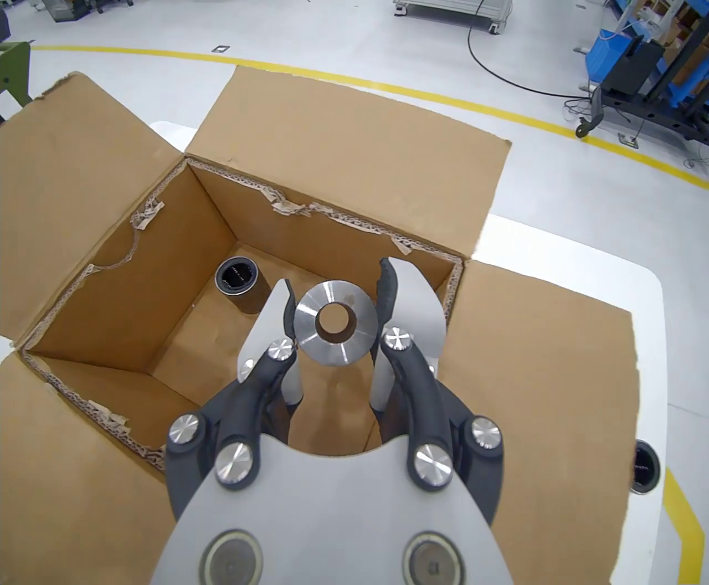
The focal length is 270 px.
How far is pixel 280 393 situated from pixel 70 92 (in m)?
0.34

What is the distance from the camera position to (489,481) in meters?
0.06

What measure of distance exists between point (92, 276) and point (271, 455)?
0.883ft

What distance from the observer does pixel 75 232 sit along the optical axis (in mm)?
215

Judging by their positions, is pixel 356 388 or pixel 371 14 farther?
pixel 371 14

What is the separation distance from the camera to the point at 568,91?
167.8cm

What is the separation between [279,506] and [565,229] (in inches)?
60.82

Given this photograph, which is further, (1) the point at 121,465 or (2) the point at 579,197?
(2) the point at 579,197

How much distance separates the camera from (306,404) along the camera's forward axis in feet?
1.02

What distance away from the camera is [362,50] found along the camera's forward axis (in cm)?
188.5

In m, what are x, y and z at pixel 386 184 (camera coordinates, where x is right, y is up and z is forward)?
(0.034, 0.086, 0.232)

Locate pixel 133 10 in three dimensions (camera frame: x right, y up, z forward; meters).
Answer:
(-2.213, 2.824, 2.390)

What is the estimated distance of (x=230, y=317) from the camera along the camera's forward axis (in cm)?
35.5

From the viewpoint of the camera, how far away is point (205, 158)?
26.0cm

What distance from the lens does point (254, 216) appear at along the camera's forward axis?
0.31m

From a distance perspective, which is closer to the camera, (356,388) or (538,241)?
(356,388)

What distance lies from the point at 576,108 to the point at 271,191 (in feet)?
7.63

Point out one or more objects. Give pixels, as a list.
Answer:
- metal ring (332, 352)
